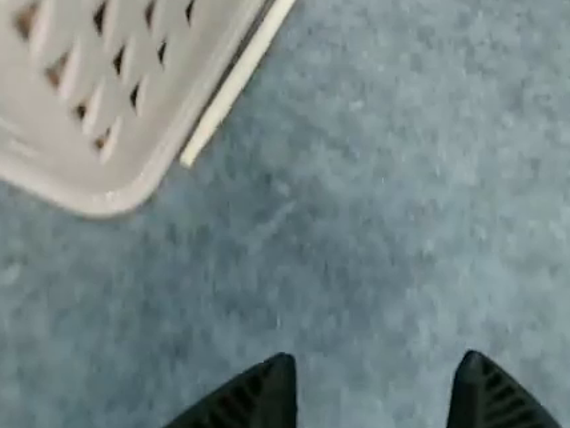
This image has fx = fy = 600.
**farther from camera: the spot at pixel (225, 150) or the basket at (103, 56)?**
The spot at pixel (225, 150) lies farther out.

**how much further is the spot at pixel (228, 146) than the spot at pixel (290, 427) from the cam
(in inches)**
3.0 inches.

**Tell me how far into the scene the spot at pixel (317, 83) sits, measured from the camera. (in inches)**
Around 8.0 inches.

**From where this photo was taken, how far away is the spot at pixel (52, 328) in inches?**
6.8 inches.

**How far does the spot at pixel (225, 150) sit from the basket at (103, 56) in inches?**
Straight line: 2.2 inches.

**What's the range from the camera to the spot at pixel (557, 414) in inches?**
Approximately 6.4 inches.

